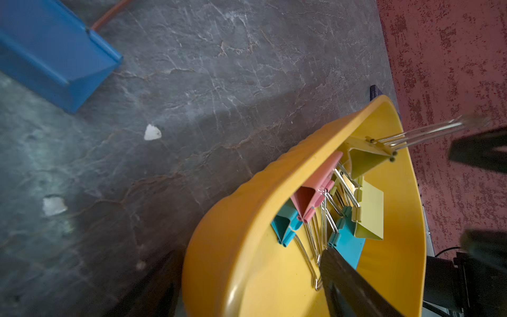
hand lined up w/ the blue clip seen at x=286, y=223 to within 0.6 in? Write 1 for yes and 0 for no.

0

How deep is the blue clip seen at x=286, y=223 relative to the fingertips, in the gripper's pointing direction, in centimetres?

3.5 cm

